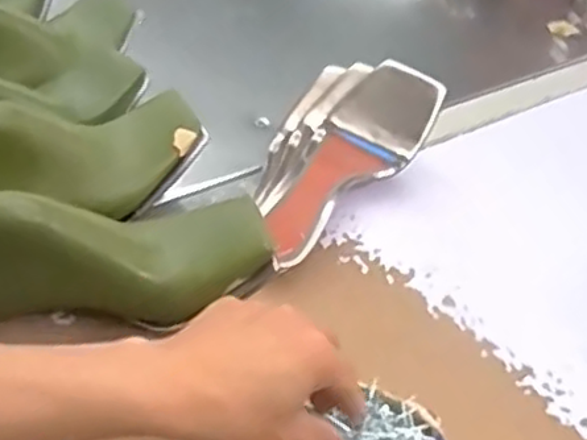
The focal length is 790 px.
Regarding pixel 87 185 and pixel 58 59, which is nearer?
pixel 87 185

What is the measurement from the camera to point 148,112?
2.036ft

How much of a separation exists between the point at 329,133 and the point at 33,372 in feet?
1.368

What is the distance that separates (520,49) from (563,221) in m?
0.627

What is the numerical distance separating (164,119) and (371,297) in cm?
21.0

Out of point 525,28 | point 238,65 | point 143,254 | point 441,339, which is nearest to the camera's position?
point 143,254

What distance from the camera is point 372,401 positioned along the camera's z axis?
483mm

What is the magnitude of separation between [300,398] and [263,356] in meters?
0.031

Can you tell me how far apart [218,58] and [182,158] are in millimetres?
467

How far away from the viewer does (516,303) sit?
24.25 inches

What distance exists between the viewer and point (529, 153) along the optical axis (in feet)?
2.551

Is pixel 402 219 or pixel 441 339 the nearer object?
pixel 441 339

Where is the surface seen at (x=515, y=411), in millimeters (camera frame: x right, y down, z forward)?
(146, 126, 535)

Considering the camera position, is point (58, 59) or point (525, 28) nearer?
point (58, 59)

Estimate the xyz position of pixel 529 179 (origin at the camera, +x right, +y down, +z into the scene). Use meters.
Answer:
(0.219, -0.038, 0.741)

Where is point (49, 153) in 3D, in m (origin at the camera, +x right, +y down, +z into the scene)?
(-0.175, -0.048, 0.558)

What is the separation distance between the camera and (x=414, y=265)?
2.076 ft

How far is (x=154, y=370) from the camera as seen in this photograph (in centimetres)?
35.4

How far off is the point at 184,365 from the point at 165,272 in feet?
0.453

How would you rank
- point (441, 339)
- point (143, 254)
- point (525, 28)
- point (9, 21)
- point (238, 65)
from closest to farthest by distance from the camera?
point (143, 254) → point (441, 339) → point (9, 21) → point (238, 65) → point (525, 28)

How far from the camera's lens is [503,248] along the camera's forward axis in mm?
663

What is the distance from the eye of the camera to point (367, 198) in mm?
686

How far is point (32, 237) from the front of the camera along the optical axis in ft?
1.523
